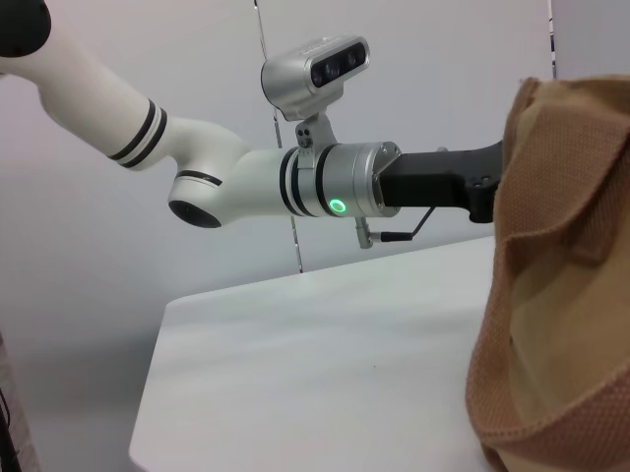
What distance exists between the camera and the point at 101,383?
823 mm

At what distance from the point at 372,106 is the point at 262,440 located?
1.745 feet

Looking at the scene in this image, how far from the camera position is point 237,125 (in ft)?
2.634

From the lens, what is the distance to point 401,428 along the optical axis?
1.329ft

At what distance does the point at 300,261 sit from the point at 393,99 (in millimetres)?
259

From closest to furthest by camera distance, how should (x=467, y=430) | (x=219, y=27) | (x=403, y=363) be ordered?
1. (x=467, y=430)
2. (x=403, y=363)
3. (x=219, y=27)

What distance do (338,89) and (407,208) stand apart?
1.318 ft

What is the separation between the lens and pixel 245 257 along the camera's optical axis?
81.6 cm

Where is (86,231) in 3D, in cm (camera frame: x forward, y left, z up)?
(77.7, 30.5, 0.8)

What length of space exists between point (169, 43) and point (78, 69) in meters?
0.326

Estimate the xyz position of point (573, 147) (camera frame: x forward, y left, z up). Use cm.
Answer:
(29.1, -12.2, 4.3)

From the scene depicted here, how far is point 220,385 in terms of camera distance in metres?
0.509

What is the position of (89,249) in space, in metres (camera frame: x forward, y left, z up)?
(0.782, 0.303, -0.015)

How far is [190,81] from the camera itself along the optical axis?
2.567 ft

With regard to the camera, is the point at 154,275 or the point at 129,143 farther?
the point at 154,275

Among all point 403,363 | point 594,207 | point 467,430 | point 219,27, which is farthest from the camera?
point 219,27

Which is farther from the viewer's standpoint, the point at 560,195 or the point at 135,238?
the point at 135,238

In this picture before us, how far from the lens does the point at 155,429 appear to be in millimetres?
453

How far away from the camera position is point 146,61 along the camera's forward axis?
0.769 metres

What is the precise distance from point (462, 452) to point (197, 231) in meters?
0.519

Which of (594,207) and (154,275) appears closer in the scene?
(594,207)

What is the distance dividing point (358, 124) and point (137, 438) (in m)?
0.525

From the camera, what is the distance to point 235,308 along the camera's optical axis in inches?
28.02
